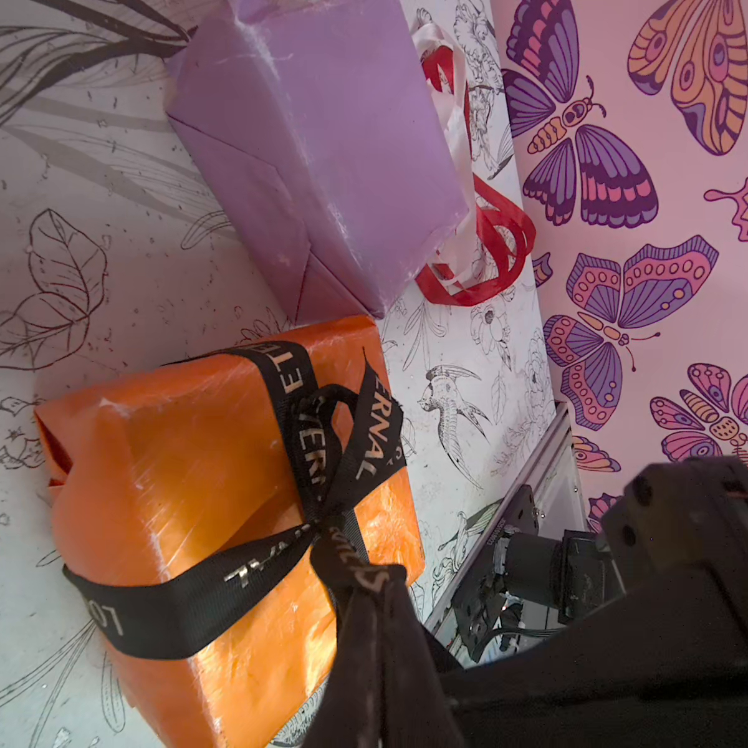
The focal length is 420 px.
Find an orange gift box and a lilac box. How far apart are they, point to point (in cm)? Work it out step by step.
Orange gift box: at (194, 487), depth ~ 13.8 cm
Lilac box: at (325, 150), depth ~ 19.6 cm
Gap across the image ~ 13.6 cm
Depth gap = 19.6 - 13.8 = 5.8 cm
Total distance = sqrt(gap across the image**2 + depth gap**2) = sqrt(13.6**2 + 5.8**2) = 14.8 cm
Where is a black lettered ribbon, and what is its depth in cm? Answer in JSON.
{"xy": [325, 454], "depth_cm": 17.3}
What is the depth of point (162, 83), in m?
0.216
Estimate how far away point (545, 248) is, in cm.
63.4
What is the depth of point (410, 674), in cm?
6.9
